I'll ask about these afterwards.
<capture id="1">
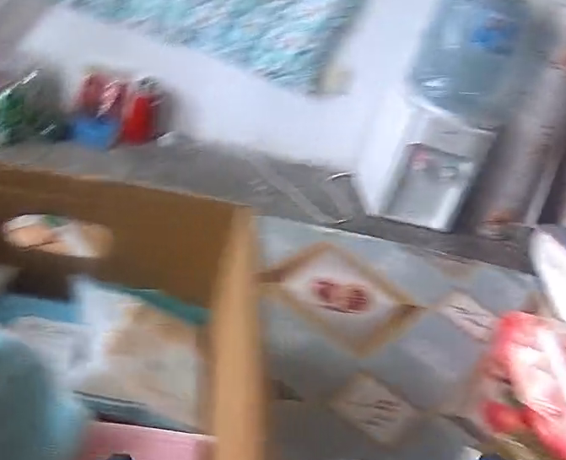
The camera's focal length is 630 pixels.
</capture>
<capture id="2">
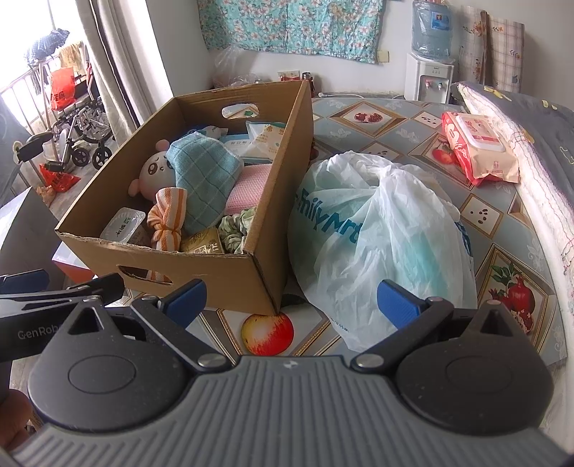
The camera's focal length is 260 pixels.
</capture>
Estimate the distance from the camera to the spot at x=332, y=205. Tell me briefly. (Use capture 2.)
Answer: 0.243 m.
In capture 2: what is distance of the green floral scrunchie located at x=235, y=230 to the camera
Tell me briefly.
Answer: About 0.335 m.
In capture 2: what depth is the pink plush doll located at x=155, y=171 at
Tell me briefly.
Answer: I'd estimate 0.375 m.
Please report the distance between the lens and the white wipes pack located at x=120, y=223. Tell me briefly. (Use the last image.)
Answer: Around 0.317 m.
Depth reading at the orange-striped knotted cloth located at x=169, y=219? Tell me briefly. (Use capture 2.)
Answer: Estimated at 0.312 m.
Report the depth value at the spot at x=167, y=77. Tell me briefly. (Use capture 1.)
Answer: Depth: 1.880 m.
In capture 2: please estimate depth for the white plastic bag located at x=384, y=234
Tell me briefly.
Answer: I'd estimate 0.214 m.
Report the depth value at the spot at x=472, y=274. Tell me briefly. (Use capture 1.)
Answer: Looks like 0.738 m.
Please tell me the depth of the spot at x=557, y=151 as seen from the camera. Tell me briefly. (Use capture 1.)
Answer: The spot at x=557, y=151 sits about 1.902 m away.
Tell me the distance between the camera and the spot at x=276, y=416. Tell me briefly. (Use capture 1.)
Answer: Close to 0.463 m.
